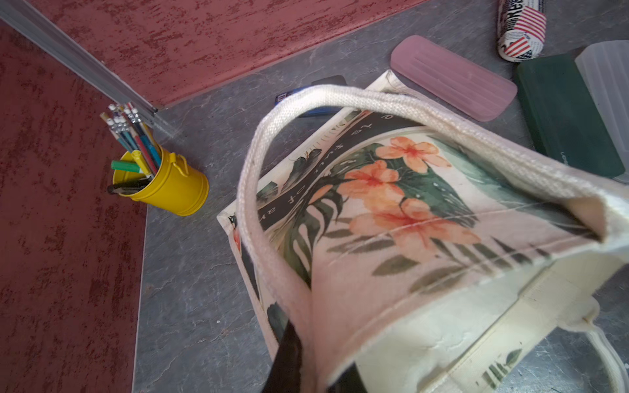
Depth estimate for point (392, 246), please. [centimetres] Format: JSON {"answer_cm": 9}
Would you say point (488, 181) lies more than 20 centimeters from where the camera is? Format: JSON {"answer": false}
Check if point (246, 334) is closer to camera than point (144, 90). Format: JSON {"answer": true}
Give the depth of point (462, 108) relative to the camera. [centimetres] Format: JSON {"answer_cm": 37}
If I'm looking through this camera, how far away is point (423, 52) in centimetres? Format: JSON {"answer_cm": 42}
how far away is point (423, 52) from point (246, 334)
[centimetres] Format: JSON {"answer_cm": 56}
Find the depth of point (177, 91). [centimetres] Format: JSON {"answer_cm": 57}
